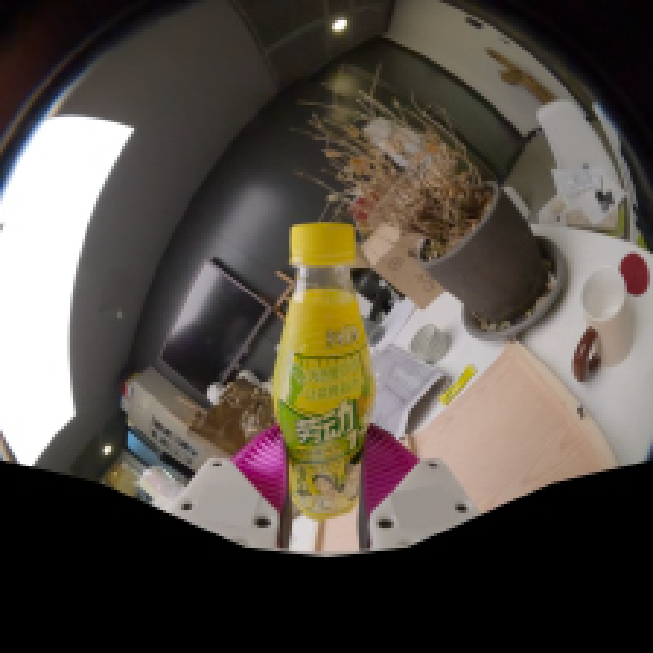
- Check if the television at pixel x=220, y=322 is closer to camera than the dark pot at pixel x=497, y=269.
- no
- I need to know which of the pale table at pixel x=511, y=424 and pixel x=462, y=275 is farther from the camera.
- Pixel x=462, y=275 is further.
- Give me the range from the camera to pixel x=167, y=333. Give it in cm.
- Somewhere near 278.1 centimetres.
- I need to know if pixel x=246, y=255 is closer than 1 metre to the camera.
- no
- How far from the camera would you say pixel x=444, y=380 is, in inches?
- Close to 19.1 inches.
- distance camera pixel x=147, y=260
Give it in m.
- Estimated at 2.258 metres.
